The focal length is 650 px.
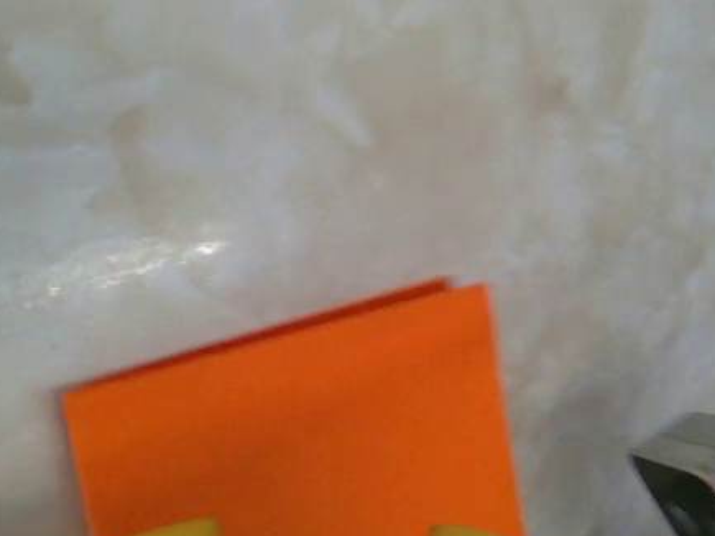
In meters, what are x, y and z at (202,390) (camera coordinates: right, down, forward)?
(-0.028, 0.022, 0.113)

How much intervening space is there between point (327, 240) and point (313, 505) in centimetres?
5.5

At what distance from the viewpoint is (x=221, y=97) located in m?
0.12

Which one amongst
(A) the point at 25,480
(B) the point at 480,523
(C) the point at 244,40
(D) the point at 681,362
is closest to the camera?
(A) the point at 25,480

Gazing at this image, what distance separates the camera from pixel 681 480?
0.526ft

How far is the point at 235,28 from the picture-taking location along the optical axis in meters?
0.12

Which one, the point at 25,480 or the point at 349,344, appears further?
the point at 349,344

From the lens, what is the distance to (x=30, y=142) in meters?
0.10

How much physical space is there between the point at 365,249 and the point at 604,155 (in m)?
0.11

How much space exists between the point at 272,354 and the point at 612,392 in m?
0.14

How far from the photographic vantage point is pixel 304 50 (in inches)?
5.19

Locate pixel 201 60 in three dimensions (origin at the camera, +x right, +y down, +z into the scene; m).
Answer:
(-0.028, -0.037, 0.116)

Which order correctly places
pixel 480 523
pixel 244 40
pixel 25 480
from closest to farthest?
pixel 25 480
pixel 244 40
pixel 480 523

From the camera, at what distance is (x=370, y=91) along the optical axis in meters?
0.14

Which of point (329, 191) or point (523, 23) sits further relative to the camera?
point (523, 23)

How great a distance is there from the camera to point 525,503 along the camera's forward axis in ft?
0.60

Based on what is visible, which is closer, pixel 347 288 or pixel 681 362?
pixel 347 288

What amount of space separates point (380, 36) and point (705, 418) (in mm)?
131

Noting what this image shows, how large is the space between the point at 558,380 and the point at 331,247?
9.7 centimetres

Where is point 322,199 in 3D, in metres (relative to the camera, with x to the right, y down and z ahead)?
(-0.007, -0.014, 0.134)

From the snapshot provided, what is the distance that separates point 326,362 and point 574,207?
0.11 metres

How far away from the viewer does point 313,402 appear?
130mm

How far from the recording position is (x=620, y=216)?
22.3 centimetres
